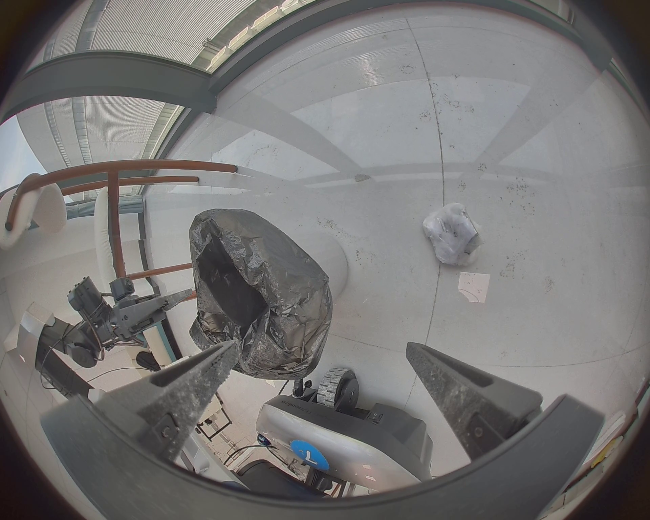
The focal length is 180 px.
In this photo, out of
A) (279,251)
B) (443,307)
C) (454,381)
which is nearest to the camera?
(454,381)

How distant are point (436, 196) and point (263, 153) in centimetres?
46.6

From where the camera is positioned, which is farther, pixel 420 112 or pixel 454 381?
pixel 420 112

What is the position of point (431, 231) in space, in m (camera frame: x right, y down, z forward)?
(0.183, -0.051, 0.271)

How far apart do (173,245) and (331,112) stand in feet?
4.272

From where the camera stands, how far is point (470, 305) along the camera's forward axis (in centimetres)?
28.0

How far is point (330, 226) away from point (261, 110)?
44.8 centimetres

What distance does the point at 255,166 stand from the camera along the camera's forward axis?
480 millimetres

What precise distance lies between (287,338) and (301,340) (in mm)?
19

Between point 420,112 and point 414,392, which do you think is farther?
point 414,392

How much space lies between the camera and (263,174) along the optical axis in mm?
468

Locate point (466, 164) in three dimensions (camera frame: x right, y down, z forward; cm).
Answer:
(25.5, -17.2, 23.7)

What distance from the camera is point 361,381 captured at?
442mm

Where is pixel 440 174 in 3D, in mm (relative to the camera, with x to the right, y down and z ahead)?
(213, -157, 265)

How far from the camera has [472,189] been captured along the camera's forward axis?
0.243 metres

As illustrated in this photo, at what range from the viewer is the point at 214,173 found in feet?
1.953

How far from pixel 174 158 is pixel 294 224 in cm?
113.4

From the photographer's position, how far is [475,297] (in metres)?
0.273

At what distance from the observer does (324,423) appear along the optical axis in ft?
0.896

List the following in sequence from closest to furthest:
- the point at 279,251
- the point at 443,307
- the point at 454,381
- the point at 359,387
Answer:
1. the point at 454,381
2. the point at 279,251
3. the point at 443,307
4. the point at 359,387

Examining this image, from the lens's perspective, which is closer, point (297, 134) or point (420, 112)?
point (420, 112)

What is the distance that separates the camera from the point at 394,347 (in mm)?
378

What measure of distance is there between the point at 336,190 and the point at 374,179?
0.290ft
